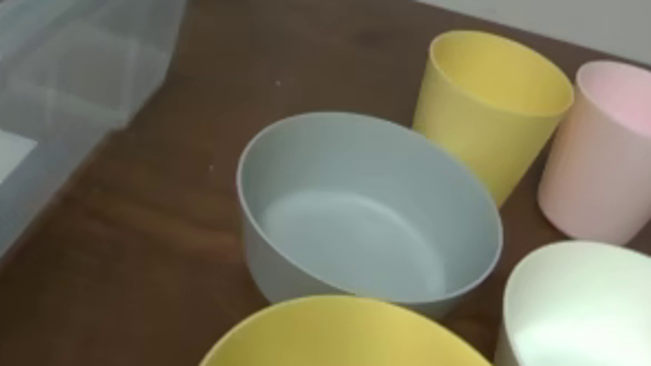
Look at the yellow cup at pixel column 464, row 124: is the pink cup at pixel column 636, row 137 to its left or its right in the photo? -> Right.
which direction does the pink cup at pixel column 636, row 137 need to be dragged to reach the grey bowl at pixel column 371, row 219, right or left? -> Left.
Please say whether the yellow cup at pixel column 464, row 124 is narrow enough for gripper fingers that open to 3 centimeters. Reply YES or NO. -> NO.
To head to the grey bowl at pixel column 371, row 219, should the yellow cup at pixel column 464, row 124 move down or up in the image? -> Down.
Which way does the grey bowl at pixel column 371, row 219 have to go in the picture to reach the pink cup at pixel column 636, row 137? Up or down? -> Up.
